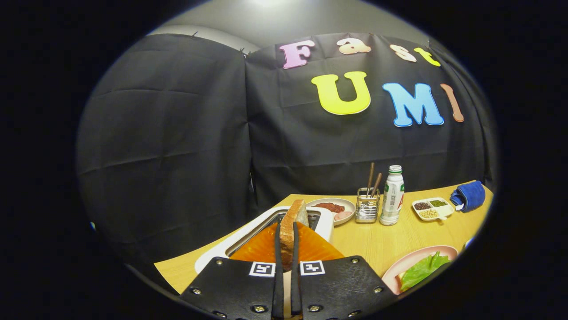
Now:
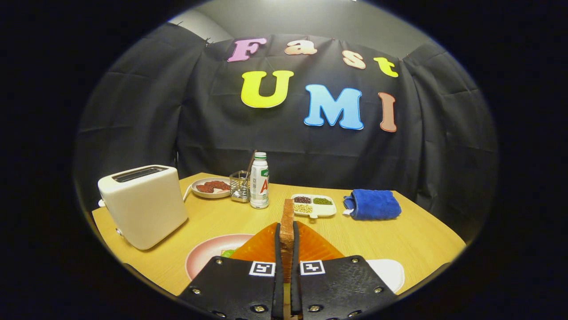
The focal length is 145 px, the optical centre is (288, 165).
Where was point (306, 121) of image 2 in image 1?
[396, 122]
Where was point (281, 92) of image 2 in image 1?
[364, 95]
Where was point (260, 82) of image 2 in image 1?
[336, 86]
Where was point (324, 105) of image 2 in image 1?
[406, 103]
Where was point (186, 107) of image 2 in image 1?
[254, 123]
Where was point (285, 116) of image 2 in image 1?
[373, 120]
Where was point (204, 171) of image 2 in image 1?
[294, 192]
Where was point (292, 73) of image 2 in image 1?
[364, 73]
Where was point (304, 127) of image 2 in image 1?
[395, 130]
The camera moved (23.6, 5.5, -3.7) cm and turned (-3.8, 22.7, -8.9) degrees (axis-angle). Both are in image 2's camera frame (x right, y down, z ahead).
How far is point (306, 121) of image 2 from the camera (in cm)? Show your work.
Match in image 1: (396, 122)
Lens distortion: too large to triangulate
Depth ≈ 74.2 cm
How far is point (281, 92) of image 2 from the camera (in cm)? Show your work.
Match in image 1: (364, 95)
Lens distortion: too large to triangulate
Depth ≈ 72.6 cm
